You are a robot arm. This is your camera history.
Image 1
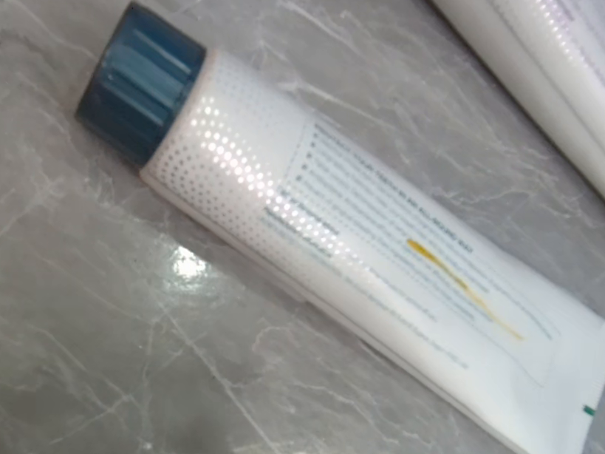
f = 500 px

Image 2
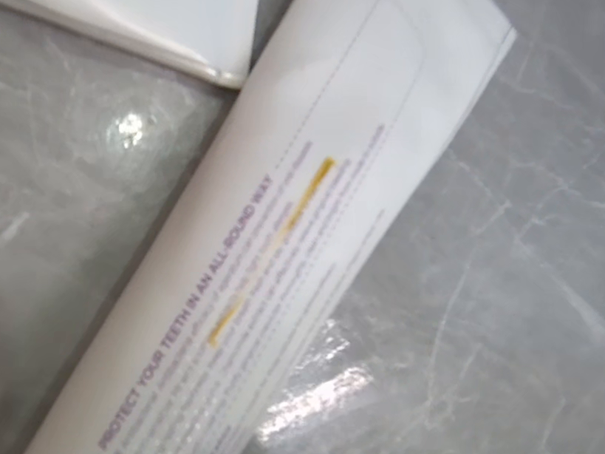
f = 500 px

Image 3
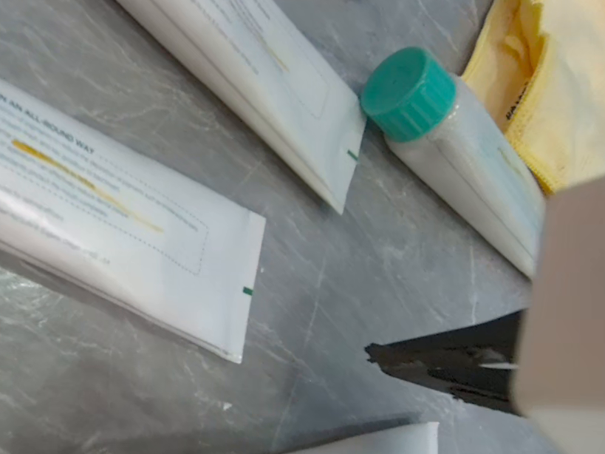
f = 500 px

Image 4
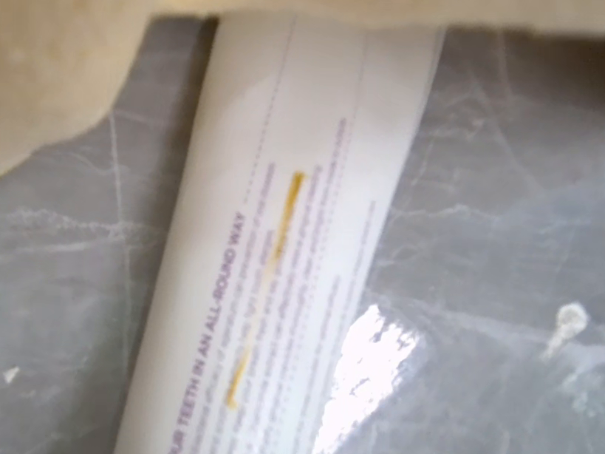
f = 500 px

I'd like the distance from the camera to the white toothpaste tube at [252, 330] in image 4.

8.7 cm

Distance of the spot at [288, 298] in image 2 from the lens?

9.4 cm

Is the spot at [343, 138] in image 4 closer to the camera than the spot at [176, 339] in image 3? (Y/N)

Y

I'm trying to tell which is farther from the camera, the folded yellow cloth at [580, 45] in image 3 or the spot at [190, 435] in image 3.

the folded yellow cloth at [580, 45] in image 3

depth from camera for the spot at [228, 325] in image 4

8.6 cm

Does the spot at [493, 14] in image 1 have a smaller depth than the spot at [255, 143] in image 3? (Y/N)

Y

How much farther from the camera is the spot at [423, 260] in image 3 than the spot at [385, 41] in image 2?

13.0 cm

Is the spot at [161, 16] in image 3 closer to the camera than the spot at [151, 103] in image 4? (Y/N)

N

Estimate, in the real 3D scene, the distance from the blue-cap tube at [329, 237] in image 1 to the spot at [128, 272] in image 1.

4.8 cm

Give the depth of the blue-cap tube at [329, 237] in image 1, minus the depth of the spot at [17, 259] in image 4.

3.0 cm

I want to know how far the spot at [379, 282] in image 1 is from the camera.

12.3 cm

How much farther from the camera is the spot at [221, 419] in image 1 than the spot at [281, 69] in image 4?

2.3 cm

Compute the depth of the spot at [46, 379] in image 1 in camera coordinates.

10.4 cm

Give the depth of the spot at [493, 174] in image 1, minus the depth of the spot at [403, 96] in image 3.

-3.7 cm

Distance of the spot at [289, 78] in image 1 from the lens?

14.6 cm

